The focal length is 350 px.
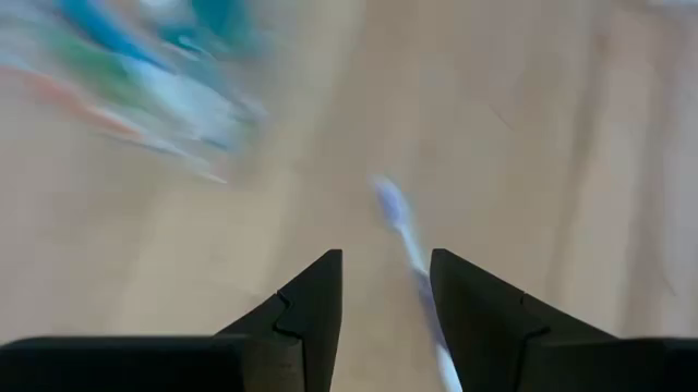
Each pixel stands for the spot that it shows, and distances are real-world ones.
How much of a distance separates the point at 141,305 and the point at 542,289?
280 millimetres

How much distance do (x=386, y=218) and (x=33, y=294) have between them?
0.260 m

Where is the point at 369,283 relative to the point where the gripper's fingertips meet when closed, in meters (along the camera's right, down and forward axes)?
(0.002, 0.039, 0.136)

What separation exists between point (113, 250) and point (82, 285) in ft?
0.105

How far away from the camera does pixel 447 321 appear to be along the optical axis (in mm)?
92

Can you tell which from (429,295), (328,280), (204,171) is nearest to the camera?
(328,280)

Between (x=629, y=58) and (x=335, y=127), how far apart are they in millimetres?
235

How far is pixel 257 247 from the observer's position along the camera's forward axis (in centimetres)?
25.3

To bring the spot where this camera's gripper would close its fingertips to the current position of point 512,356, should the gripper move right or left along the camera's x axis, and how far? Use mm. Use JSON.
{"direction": "right", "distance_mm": 18}

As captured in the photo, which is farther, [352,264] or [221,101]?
[221,101]

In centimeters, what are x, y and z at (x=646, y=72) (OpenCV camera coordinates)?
(22.6, -9.8, 26.8)

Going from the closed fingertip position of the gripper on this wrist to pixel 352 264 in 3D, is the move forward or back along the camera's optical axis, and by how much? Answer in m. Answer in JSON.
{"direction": "forward", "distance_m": 0.139}

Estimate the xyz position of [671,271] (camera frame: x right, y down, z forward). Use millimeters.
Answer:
(219, 50, 240)

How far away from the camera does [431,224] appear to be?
25.2 cm

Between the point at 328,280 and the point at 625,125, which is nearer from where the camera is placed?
the point at 328,280

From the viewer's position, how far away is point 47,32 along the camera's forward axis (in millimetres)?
293

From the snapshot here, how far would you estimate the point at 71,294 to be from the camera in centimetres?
25.0

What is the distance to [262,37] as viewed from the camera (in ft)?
0.934

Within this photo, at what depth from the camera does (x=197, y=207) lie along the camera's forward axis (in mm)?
260

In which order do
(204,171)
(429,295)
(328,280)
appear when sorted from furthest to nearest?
1. (204,171)
2. (429,295)
3. (328,280)

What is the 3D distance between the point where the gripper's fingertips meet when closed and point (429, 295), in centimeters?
14.7

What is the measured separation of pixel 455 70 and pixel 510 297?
240 millimetres

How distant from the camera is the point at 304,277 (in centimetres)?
8.4

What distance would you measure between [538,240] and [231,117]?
0.243 meters

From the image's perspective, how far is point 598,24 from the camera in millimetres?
277

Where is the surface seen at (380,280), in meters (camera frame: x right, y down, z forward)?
(0.020, 0.056, 0.245)

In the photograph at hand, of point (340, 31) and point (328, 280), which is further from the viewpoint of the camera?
point (340, 31)
